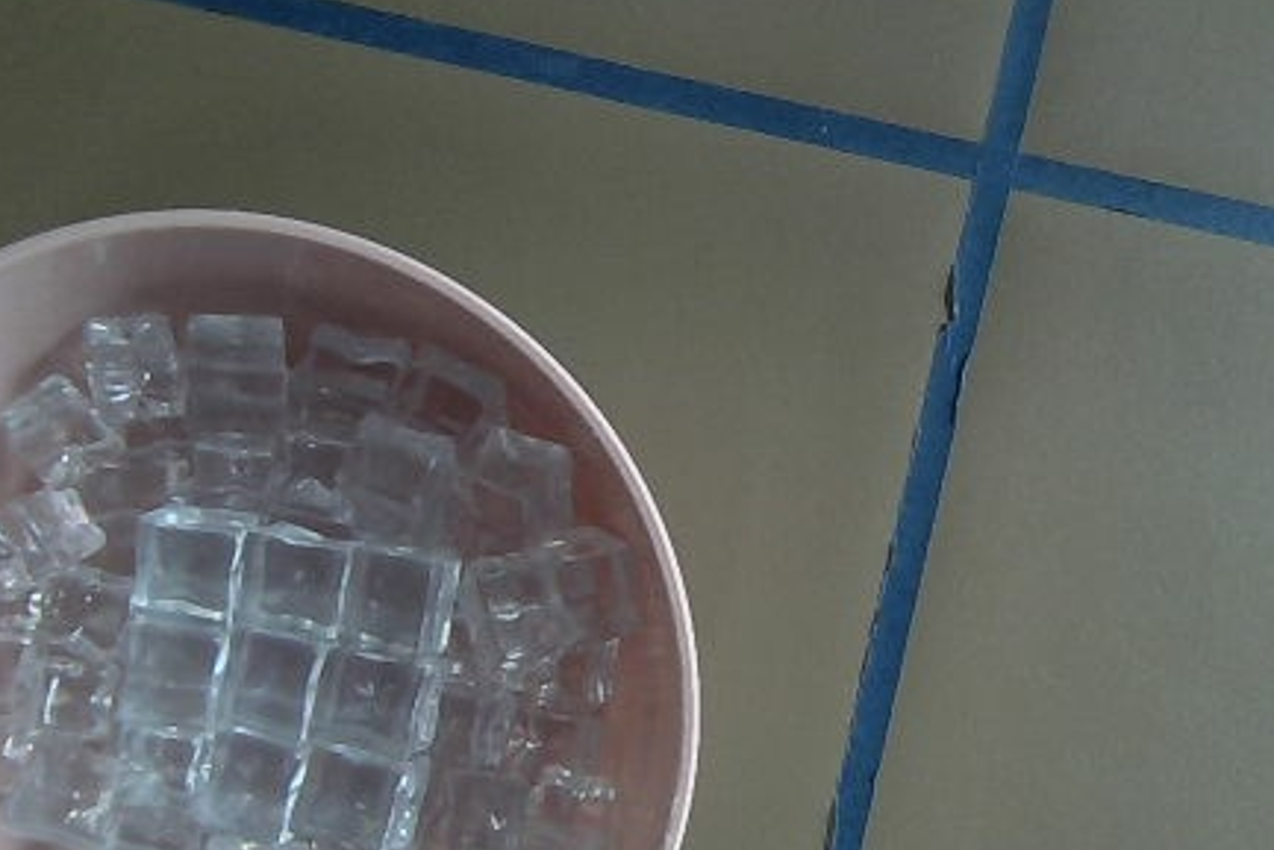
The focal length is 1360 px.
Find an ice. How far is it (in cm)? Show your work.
Position in the image: (54, 427)
Endpoints: (22, 394), (87, 466)
Size in the image = sqrt((87 - 22)^2 + (466 - 394)^2) = 97 px
Real size ≈ 2.2 cm
Depth = focal length * real size / size in the image = 1360 * 2.2 / 97 = 30.8 cm
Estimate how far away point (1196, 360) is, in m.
0.37
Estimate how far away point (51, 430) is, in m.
0.32
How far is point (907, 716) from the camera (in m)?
0.38
